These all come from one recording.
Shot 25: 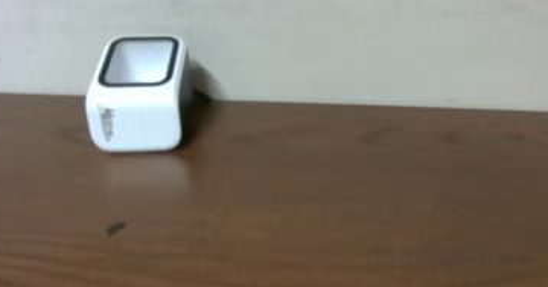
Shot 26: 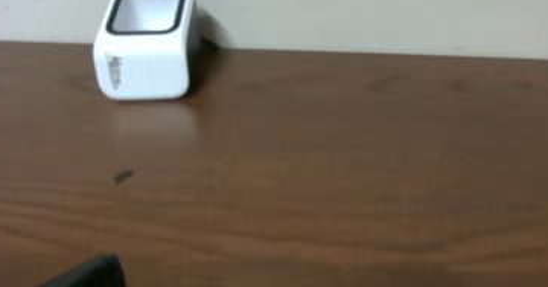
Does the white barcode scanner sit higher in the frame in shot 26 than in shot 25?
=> Yes.
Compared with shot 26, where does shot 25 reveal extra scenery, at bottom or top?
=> Top.
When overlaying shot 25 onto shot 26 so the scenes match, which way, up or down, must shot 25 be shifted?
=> Up.
